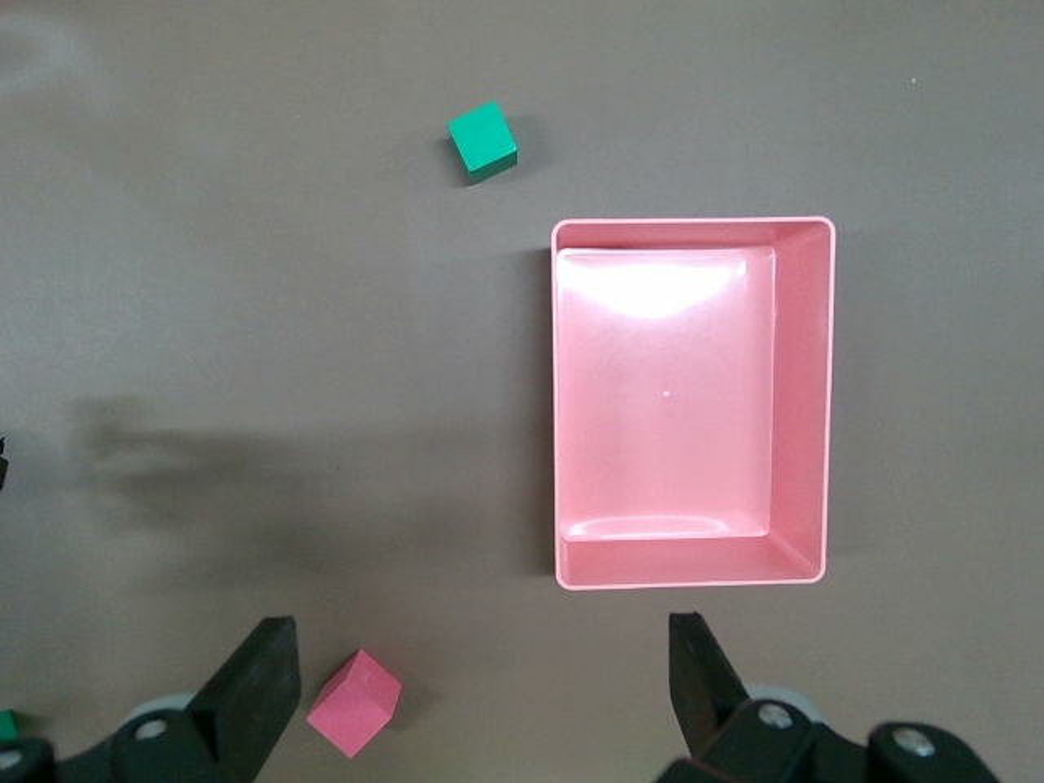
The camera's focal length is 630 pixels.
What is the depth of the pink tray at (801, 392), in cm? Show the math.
True size ≈ 25.7 cm
Edge pixels: (554, 405), (830, 401)
Size in pixels = √((830 − 554)² + (405 − 401)²) = 276 px
Distance = focal length × true size / size in pixels = 630 × 25.7 / 276 = 58.7 cm
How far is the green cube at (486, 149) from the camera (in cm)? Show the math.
True size ≈ 5.8 cm
Edge pixels: (470, 112), (497, 173)
Size in pixels = √((497 − 470)² + (173 − 112)²) = 67 px
Distance = focal length × true size / size in pixels = 630 × 5.8 / 67 = 54.5 cm
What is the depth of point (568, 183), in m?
0.623
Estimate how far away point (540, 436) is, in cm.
64.9
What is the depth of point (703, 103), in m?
0.615
